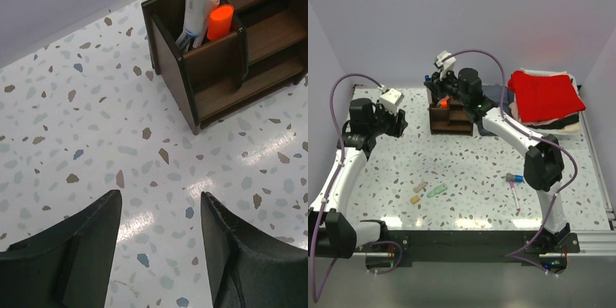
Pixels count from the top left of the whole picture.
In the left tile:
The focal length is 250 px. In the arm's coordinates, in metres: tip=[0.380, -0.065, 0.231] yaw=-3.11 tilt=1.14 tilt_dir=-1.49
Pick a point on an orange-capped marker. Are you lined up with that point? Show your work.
Orange-capped marker: pixel (220, 20)
Spot straight below the gripper: (181, 216)
Error right in the image ≈ 0.050 m
Error up in the image ≈ 0.189 m
Image right, in the arm's axes = (cos(yaw), sin(yaw)) = (cos(-3.11), sin(-3.11)) = (-1.000, -0.032)
Image up, in the arm's axes = (-sin(yaw), cos(yaw)) = (0.032, -1.000)
Move = error right × image right + error up × image up = 0.050 × (-1.000, -0.032) + 0.189 × (0.032, -1.000) = (-0.044, -0.191) m
Goal = tip + move = (0.380, -0.065) + (-0.044, -0.191) = (0.336, -0.256) m
Length of the move = √((-0.044)² + (-0.191)²) = 0.196 m
Lined up (within 0.02 m)? 0.196 ≥ 0.02, so no
